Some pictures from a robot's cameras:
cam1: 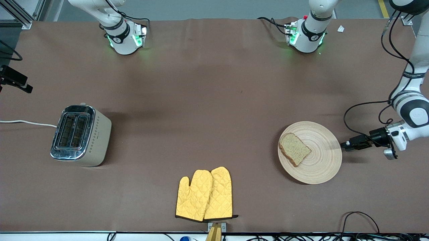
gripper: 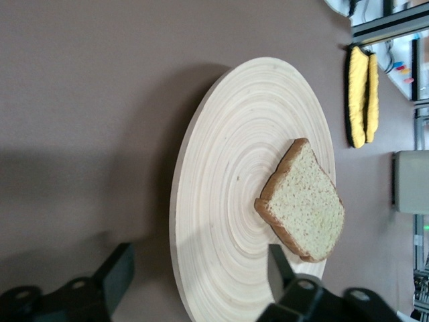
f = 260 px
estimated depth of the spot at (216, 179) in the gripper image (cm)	23.9
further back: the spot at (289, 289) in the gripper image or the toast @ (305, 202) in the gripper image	toast @ (305, 202) in the gripper image
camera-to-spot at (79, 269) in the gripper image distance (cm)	16.9
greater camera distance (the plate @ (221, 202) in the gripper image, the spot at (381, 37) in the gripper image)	spot at (381, 37) in the gripper image
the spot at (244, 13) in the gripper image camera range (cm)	30.4
